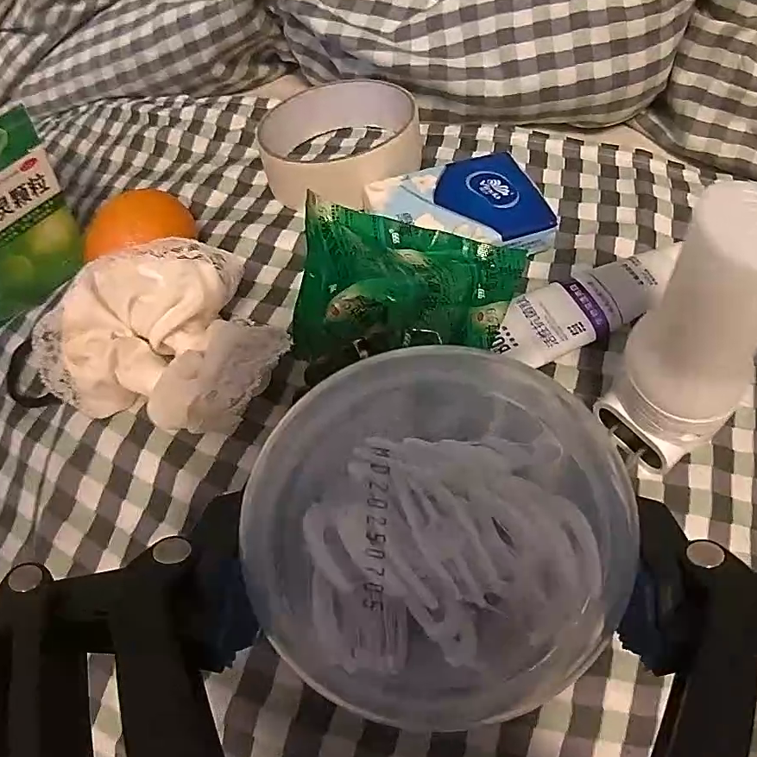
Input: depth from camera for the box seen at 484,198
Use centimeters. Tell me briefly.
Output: Approximately 22.4 centimetres.
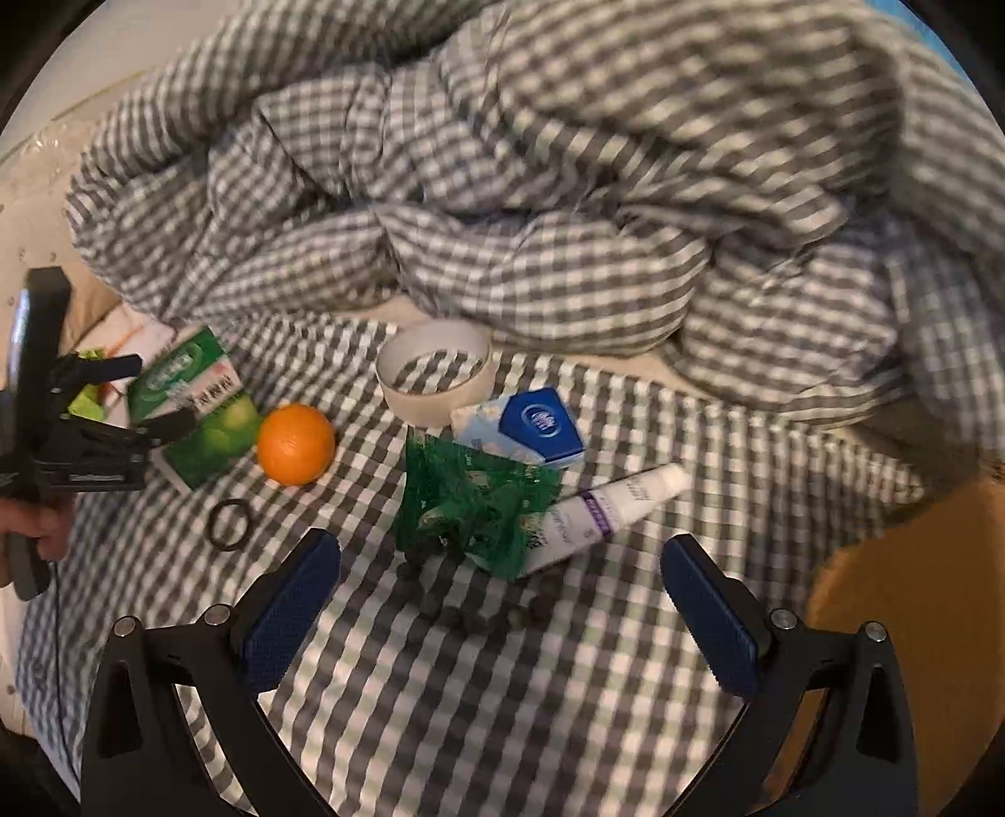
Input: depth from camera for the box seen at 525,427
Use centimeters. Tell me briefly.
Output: Approximately 23.3 centimetres.
